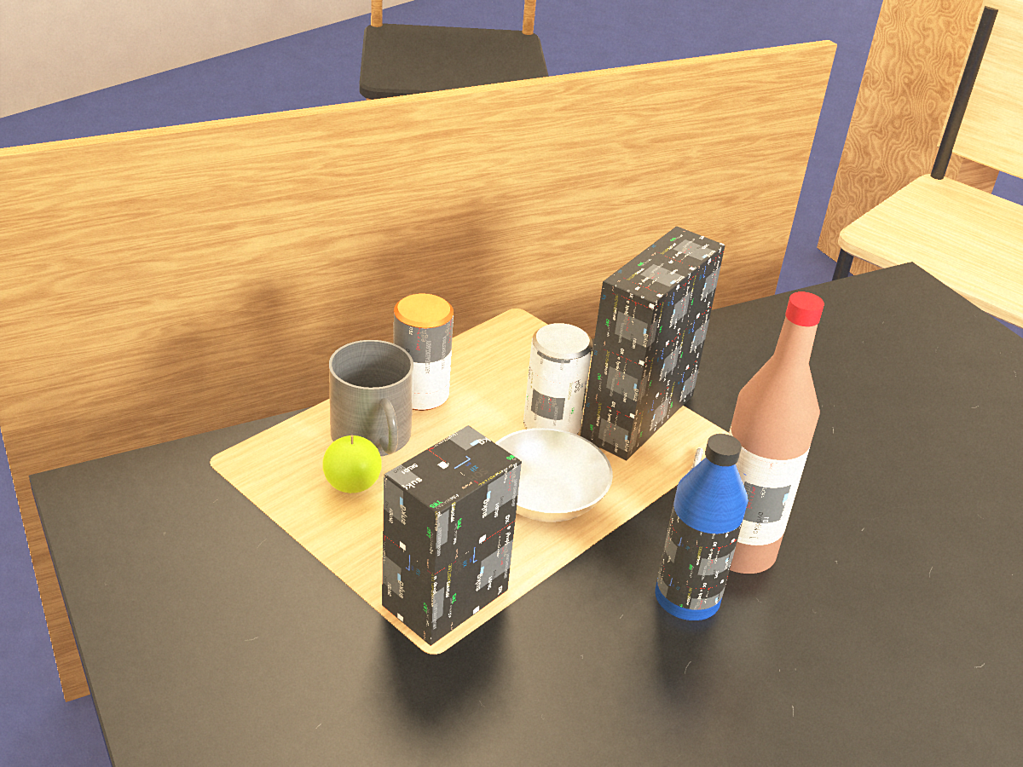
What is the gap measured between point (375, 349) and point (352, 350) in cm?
2.6

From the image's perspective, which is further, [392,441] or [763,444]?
[392,441]

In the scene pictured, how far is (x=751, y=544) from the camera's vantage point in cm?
114.9

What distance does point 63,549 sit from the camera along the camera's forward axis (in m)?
1.127

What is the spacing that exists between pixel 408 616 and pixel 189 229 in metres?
0.620

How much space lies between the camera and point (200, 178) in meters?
1.402

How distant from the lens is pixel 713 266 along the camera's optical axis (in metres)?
1.276

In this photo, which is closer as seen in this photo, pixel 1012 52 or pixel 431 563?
pixel 431 563

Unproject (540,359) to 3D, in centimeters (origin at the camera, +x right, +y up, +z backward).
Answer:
(3.2, 2.6, -125.1)

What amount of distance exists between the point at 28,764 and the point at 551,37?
323.0 centimetres

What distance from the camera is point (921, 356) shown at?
1513 millimetres

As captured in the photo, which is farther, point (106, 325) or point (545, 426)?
point (106, 325)

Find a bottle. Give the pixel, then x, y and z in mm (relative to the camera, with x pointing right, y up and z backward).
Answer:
(702, 533), at (172, -134, -1049)

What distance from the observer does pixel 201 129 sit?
4.489ft

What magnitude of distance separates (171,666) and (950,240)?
5.718 feet

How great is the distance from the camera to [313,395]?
1.675 metres

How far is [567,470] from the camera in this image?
49.62 inches

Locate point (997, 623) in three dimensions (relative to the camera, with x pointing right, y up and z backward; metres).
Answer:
(0.477, -0.235, -1.144)

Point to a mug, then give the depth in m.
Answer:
(372, 406), 1.226 m
